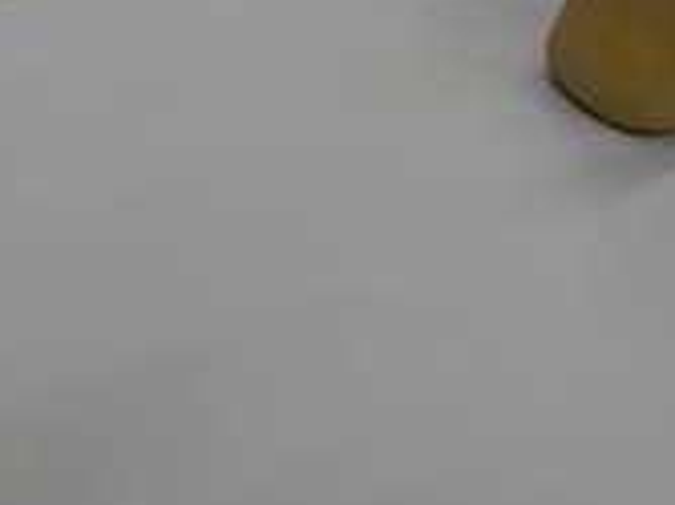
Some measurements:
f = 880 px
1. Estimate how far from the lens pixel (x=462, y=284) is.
10.5 inches
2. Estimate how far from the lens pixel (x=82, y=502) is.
7.7 inches
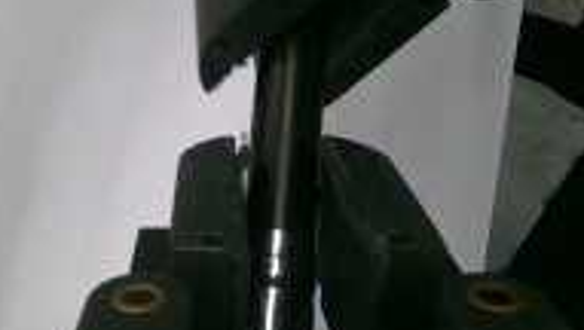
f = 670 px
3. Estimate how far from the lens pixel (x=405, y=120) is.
9.7 inches
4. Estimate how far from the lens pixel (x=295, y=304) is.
3.7 inches
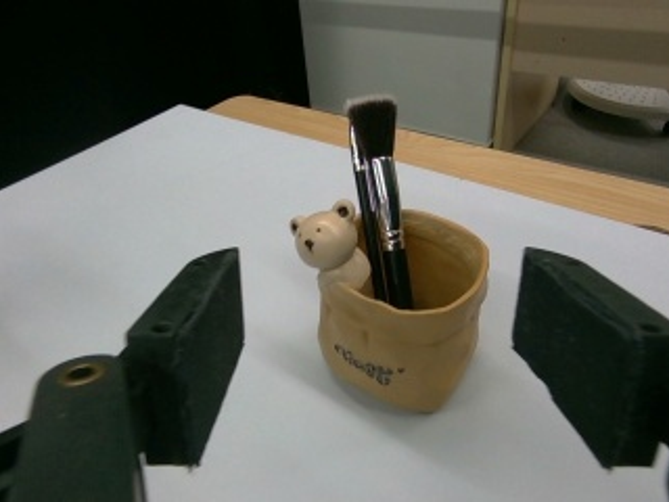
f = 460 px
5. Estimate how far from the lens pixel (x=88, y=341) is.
11.6 inches
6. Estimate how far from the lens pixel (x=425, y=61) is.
56.3 inches
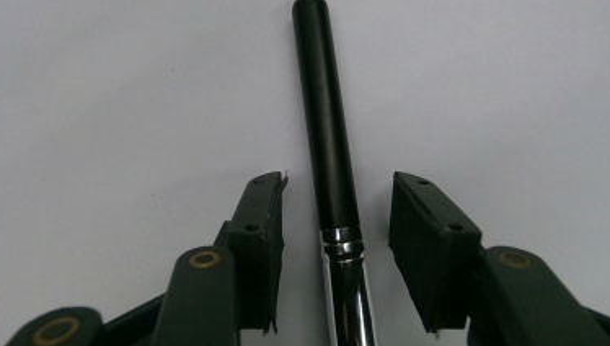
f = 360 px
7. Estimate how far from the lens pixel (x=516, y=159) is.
4.5 inches
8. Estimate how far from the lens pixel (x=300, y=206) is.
4.4 inches
